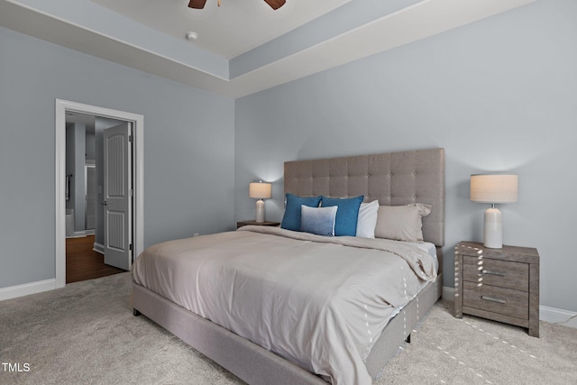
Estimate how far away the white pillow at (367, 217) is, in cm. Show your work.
Endpoints: (374, 200), (369, 238)
True span ~ 39.5 cm
Span in pixels = sqrt((374 - 369)**2 + (238 - 200)**2) = 38 px
Focal length ~ 290 px
Depth = focal length * true span / span in pixels = 290 * 39.5 / 38 = 301.4 cm
